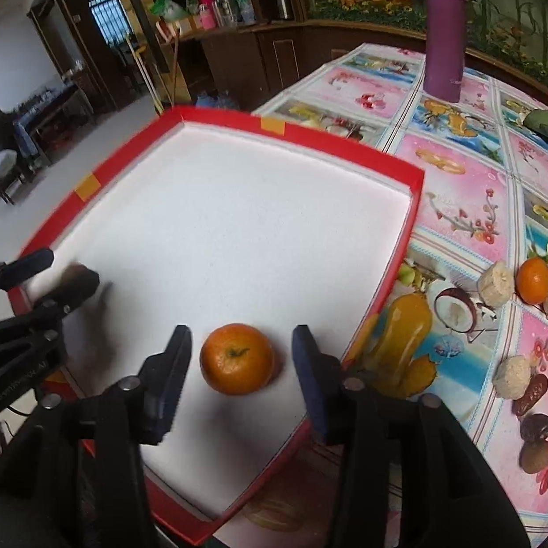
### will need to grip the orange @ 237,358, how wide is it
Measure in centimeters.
3.5 cm

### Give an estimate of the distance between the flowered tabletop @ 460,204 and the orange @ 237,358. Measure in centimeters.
20.9 cm

